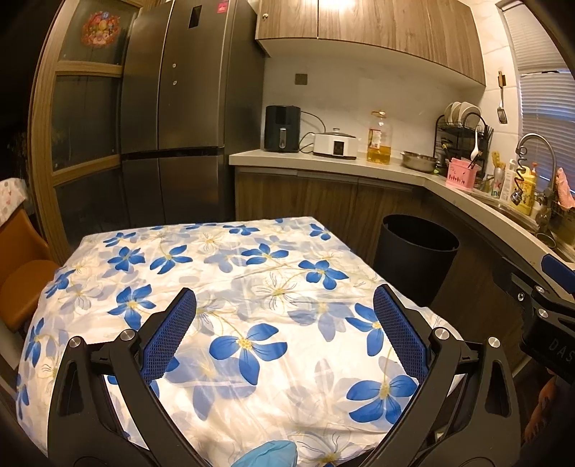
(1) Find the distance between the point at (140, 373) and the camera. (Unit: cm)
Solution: 4.7cm
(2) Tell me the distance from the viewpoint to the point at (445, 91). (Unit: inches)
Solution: 42.2in
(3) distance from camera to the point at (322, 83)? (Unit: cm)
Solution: 126.7cm
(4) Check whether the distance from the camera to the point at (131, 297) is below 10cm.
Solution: nope
